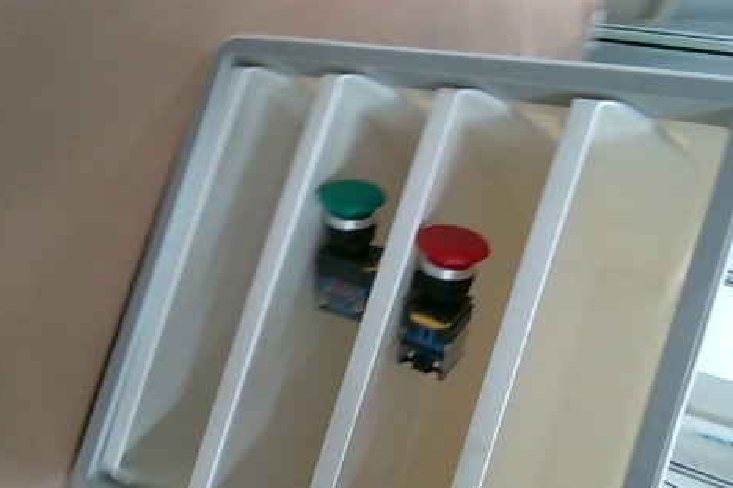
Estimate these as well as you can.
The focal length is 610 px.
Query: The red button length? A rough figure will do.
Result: About 0.04m
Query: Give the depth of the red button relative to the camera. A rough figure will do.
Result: About 0.31m
